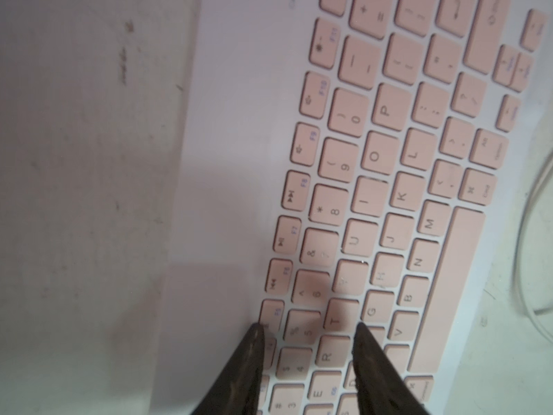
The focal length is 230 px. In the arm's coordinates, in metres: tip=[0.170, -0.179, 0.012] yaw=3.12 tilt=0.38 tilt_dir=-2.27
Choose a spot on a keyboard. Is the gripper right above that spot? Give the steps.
Keyboard: at (386, 201)
Where the gripper would land: (306, 335)
Gap right in the image ≈ 0.033 m
Gap up in the image ≈ 0.052 m
Image right, in the arm's axes = (cos(yaw), sin(yaw)) = (cos(3.12), sin(3.12)) = (-1.000, 0.022)
Image up, in the arm's axes = (-sin(yaw), cos(yaw)) = (-0.022, -1.000)
Move = gap right · image right + gap up · image up = 0.033 · (-1.000, 0.022) + 0.052 · (-0.022, -1.000) = (-0.034, -0.051) m
New position = tip + move = (0.170, -0.179) + (-0.034, -0.051) = (0.136, -0.230) m
Length of the move = √((-0.034)² + (-0.051)²) = 0.061 m
Lined up (within 0.02 m)? 0.061 ≥ 0.02, so no
